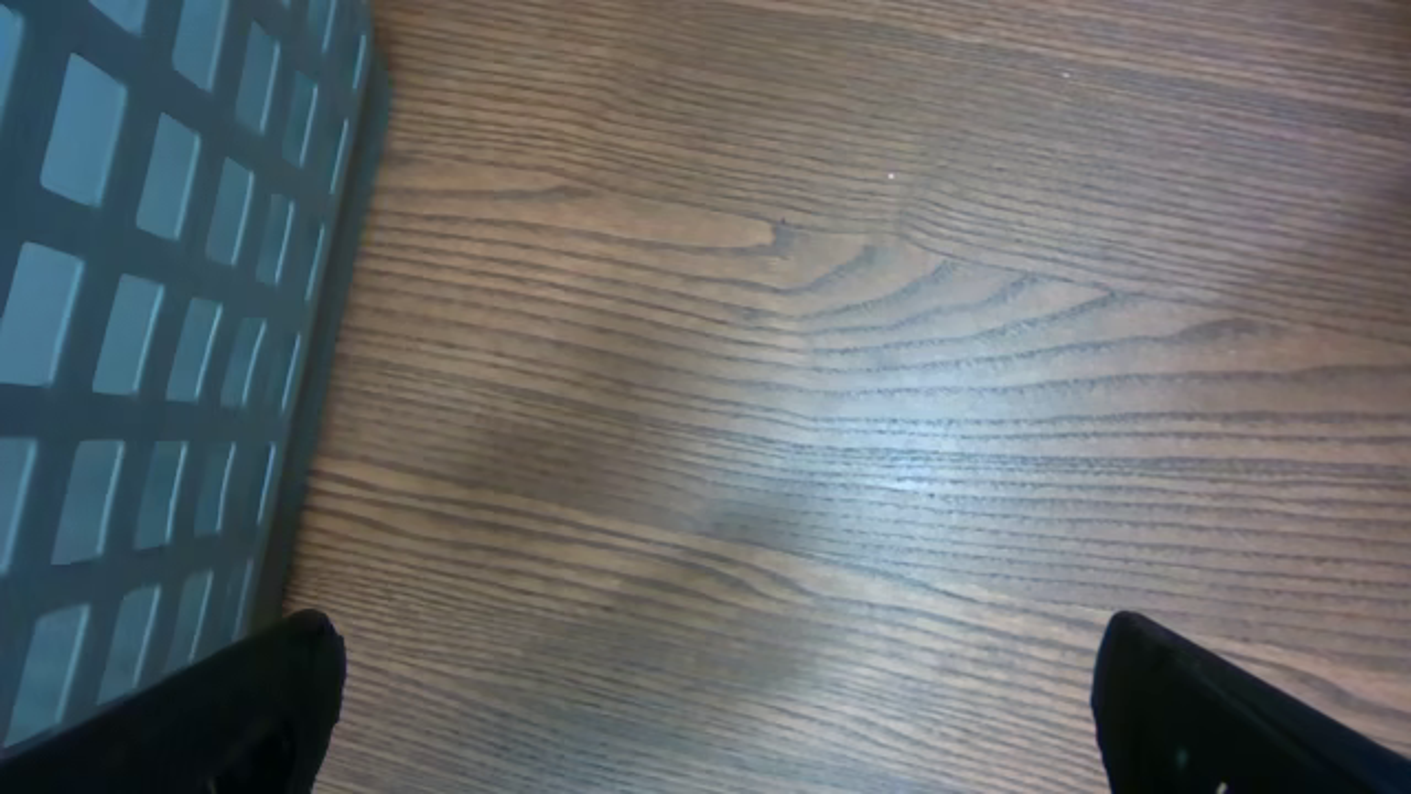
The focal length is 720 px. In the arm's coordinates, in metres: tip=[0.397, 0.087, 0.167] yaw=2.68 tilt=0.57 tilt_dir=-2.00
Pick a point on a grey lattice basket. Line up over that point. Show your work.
Grey lattice basket: pixel (192, 113)
Where the gripper would land: (713, 544)
Gap right in the picture ~ -0.120 m
Gap up in the picture ~ 0.104 m
Picture right, in the arm's axes = (cos(yaw), sin(yaw)) = (cos(2.68), sin(2.68)) = (-0.895, 0.445)
Picture up, in the arm's axes = (-sin(yaw), cos(yaw)) = (-0.445, -0.895)
Move = gap right * picture right + gap up * picture up = -0.120 * (-0.895, 0.445) + 0.104 * (-0.445, -0.895) = (0.061, -0.146) m
Target = tip + move = (0.397, 0.087) + (0.061, -0.146) = (0.458, -0.059) m
Distance to move = sqrt(0.061**2 + (-0.146)**2) = 0.158 m
Lined up already (within 0.02 m)? 0.158 >= 0.02, so no
